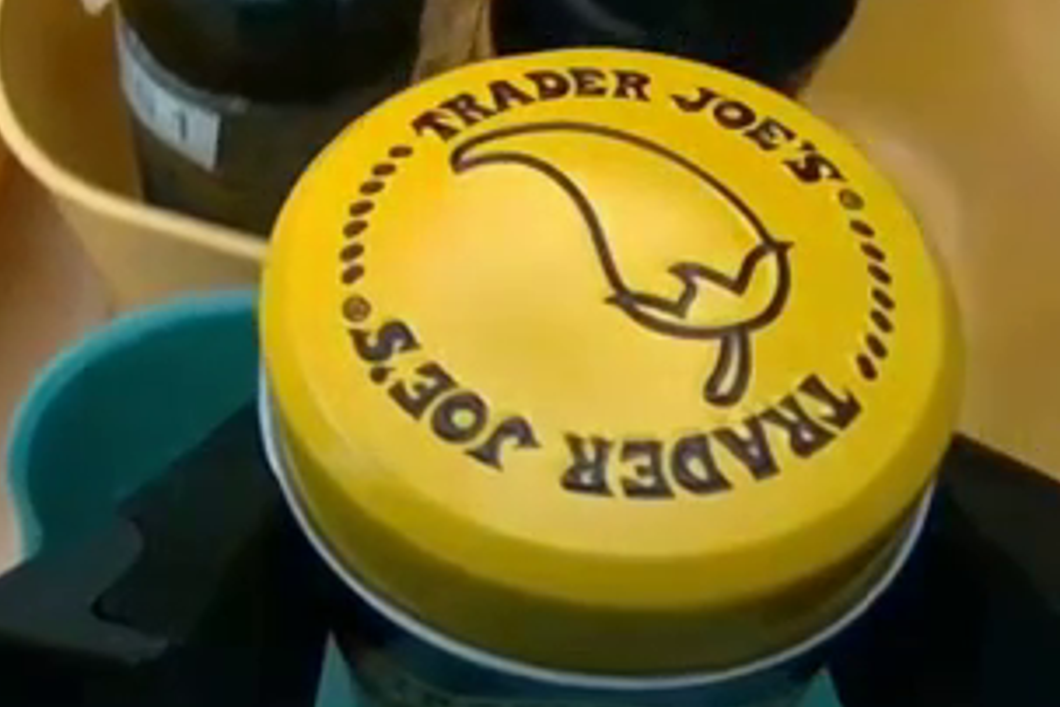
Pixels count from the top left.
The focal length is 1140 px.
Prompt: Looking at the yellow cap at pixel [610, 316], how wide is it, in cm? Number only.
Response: 4.2

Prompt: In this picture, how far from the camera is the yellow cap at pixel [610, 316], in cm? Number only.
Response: 6.8

